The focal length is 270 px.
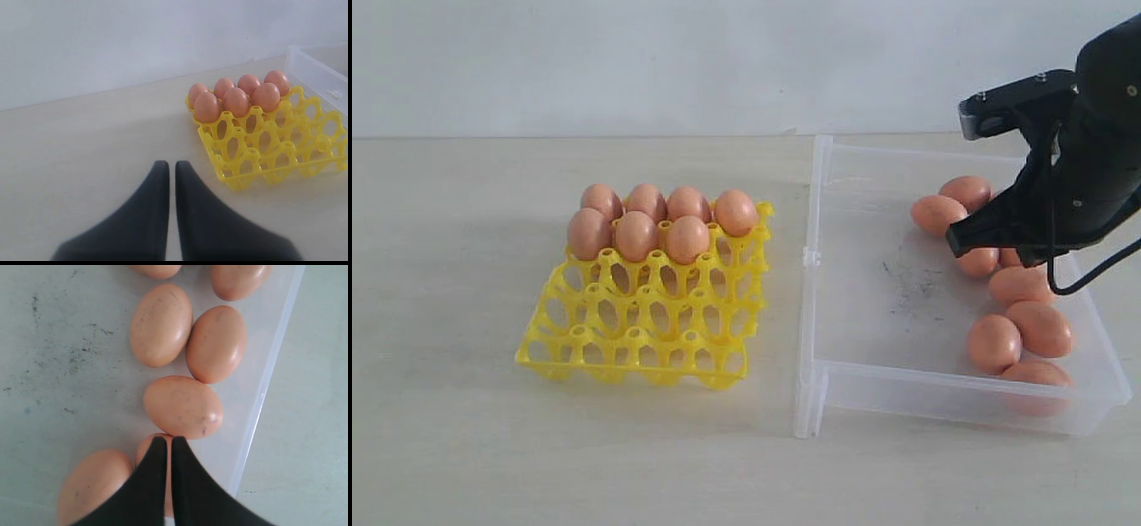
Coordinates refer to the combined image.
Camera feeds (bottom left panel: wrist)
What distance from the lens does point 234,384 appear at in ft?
0.743

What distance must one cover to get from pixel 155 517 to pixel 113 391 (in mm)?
149

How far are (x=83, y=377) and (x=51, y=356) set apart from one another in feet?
0.086

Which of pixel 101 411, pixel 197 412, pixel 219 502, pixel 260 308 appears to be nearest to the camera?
pixel 219 502

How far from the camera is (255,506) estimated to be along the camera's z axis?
0.760 feet

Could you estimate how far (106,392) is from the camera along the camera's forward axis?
203 millimetres

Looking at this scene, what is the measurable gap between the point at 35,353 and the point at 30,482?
0.302 ft

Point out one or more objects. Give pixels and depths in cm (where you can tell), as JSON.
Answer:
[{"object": "brown eggs", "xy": [183, 407], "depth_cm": 17.5}, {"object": "clear box", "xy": [245, 387]}]

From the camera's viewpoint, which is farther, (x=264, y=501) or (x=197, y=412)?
(x=264, y=501)

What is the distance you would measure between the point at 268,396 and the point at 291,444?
0.048 metres

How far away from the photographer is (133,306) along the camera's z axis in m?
0.208

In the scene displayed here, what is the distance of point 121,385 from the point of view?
206mm

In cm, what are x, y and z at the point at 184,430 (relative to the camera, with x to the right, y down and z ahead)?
(0.7, 3.1, 17.9)

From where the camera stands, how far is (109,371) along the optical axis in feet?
0.668

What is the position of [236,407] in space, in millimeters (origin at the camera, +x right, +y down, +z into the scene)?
(53, 20, 227)

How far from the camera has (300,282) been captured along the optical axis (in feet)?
0.785

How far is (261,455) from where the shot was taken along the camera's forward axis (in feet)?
0.762

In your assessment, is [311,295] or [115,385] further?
[311,295]
